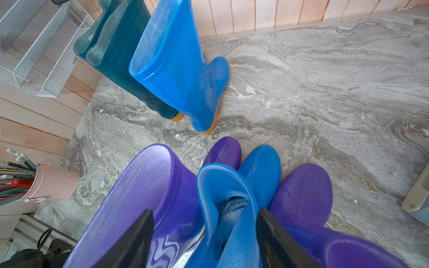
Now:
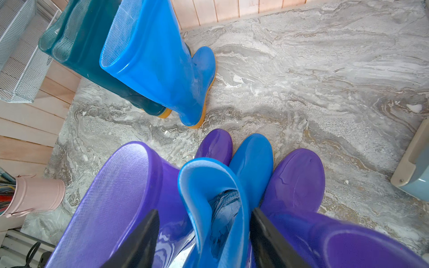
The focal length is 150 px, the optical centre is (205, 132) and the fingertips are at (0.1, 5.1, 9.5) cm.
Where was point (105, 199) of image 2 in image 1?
[126, 193]
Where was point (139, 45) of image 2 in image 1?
[165, 56]
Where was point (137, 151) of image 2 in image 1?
[159, 152]
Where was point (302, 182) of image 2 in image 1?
[309, 197]
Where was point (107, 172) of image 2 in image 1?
[132, 169]
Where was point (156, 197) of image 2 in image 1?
[174, 196]
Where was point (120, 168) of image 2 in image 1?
[142, 166]
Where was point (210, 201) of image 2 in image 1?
[217, 205]
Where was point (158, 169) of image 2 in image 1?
[178, 171]
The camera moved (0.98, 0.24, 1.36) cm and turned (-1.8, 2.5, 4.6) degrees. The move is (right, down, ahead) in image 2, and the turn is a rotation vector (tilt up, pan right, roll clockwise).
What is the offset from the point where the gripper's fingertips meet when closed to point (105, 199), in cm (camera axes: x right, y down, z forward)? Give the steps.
Match in image 1: (126, 193)
Lens distortion: small
Corrected for the turn = (126, 193) rotated by (1.8, -2.5, -4.6) degrees = (124, 195)
Disparity in x = 124 - 105 = 19 px
Pixels from centre = 124 - 205 = -81 px
Depth = (focal length * move right - pixels from centre * move ahead) / disparity = (150 * 0.98 - (-81) * 1.36) / 19 = (147 - (-110.16)) / 19 = 257.16 / 19 = 13.5 cm
Right of the camera: about -9.0 cm
Down from the camera: about 5.7 cm
Offset = (right, down, depth) - fingertips = (-9.0, 5.7, 13.5) - (0.1, 5.1, 9.5) = (-9.1, 0.6, 4.0) cm
Between the fingers? no
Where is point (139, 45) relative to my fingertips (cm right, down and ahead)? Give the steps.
Match in image 1: (165, 56)
Lens distortion: small
Corrected for the turn = (165, 56) rotated by (1.8, -2.5, -4.6) degrees = (151, 53)
Disparity in x = 151 - 139 = 12 px
Pixels from centre = 151 - 205 = -54 px
Depth = (focal length * move right - pixels from centre * move ahead) / disparity = (150 * 0.98 - (-54) * 1.36) / 12 = (147 - (-73.44)) / 12 = 220.44 / 12 = 18.4 cm
Right of the camera: about -8.1 cm
Down from the camera: about -10.0 cm
Offset = (right, down, depth) - fingertips = (-8.1, -10.0, 18.4) - (0.1, 5.1, 9.5) = (-8.2, -15.1, 8.9) cm
Between the fingers? no
